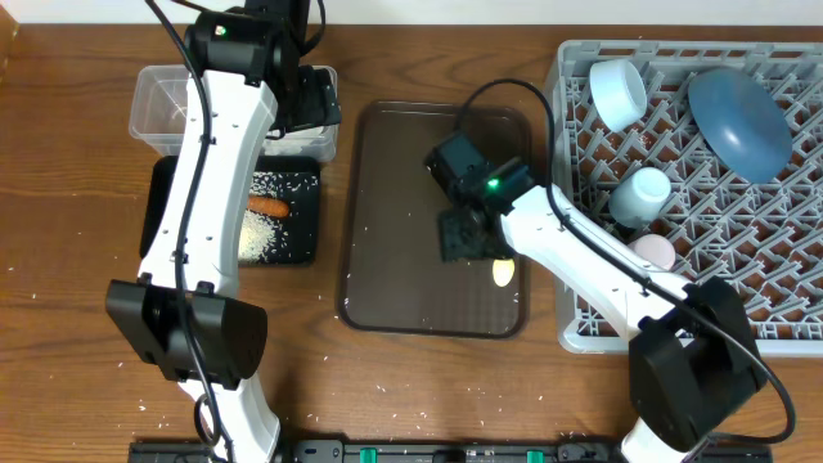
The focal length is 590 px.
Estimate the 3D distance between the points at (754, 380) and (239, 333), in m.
0.41
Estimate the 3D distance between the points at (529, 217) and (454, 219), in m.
0.22
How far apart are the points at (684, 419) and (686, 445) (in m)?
0.03
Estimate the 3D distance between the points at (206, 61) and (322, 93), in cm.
22.4
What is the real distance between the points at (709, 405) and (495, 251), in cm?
34.3
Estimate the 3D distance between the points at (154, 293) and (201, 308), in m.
0.08
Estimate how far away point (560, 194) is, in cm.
56.0
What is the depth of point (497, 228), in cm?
59.3
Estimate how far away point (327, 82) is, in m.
0.70
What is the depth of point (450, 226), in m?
0.76
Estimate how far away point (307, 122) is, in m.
0.67
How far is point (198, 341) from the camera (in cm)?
45.3
